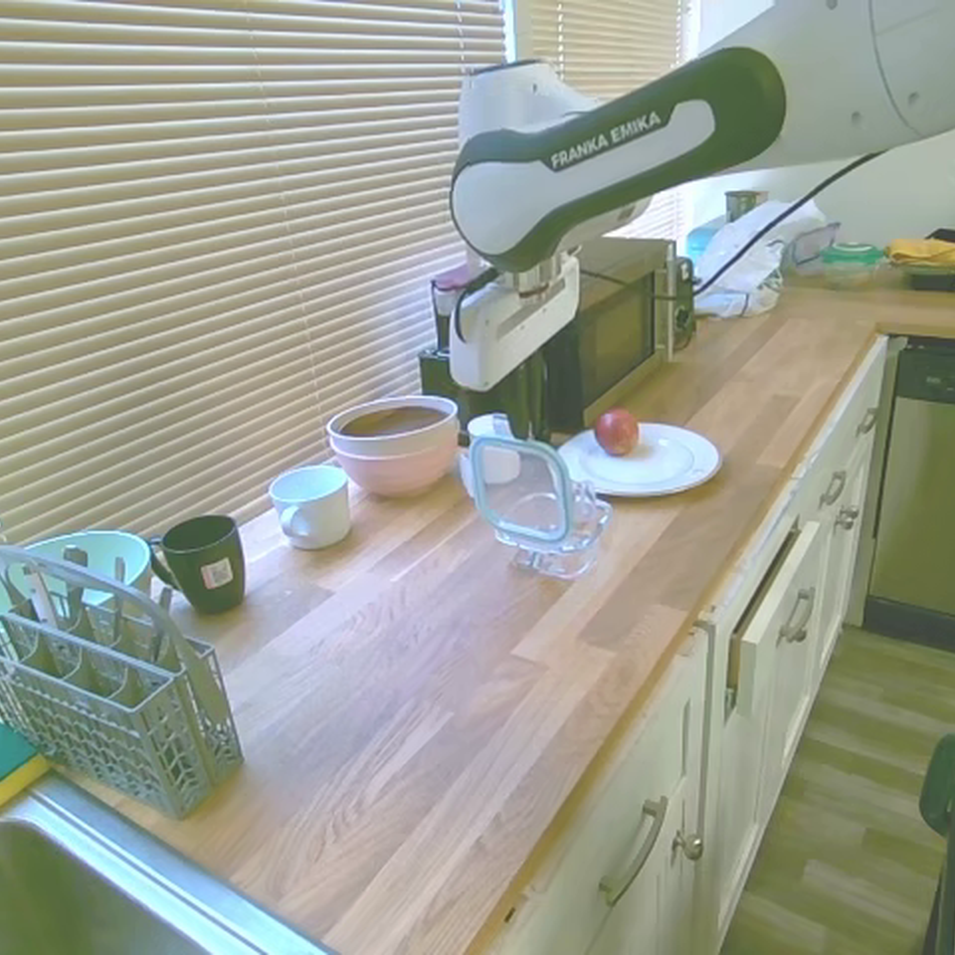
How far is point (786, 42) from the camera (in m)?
0.429
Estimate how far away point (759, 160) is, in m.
0.462
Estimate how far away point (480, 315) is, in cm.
67.5
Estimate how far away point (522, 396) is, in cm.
79.3
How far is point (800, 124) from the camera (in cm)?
44.3
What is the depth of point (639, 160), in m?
0.481
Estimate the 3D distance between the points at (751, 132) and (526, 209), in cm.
15.9
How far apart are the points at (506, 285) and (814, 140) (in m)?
0.313
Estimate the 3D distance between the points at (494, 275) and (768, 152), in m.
0.296
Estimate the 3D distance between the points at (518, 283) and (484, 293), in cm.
3.3
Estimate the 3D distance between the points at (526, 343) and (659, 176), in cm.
29.2
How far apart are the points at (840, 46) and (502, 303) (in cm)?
34.5
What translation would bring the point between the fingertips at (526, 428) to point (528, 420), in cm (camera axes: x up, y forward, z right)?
0.7, -2.3, 0.2
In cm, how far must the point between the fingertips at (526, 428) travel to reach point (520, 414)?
2.7
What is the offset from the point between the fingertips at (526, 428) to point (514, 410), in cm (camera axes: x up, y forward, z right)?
1.7, -2.3, -1.2
